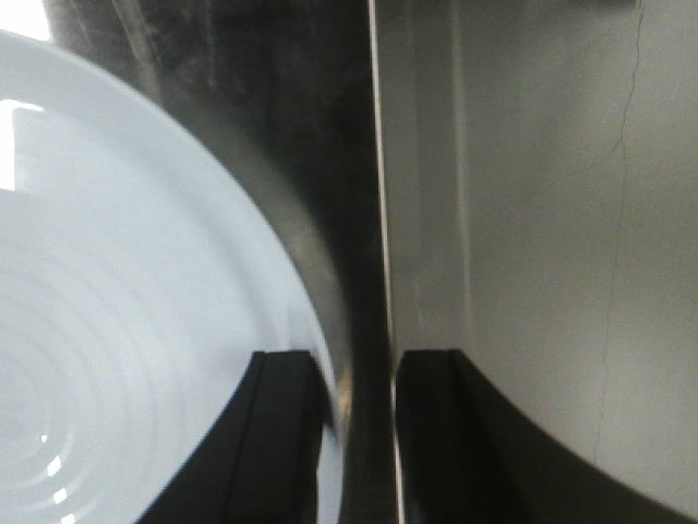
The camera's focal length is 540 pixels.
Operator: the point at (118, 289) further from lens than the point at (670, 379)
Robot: Nope.
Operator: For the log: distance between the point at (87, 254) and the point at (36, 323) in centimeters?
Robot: 2.4 cm.
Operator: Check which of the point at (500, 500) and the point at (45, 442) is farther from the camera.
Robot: The point at (45, 442).
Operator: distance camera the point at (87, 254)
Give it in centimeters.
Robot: 13.6 cm.
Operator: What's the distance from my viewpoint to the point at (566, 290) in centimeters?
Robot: 87.1 cm.
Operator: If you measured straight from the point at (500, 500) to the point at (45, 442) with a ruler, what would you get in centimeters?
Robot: 12.7 cm.
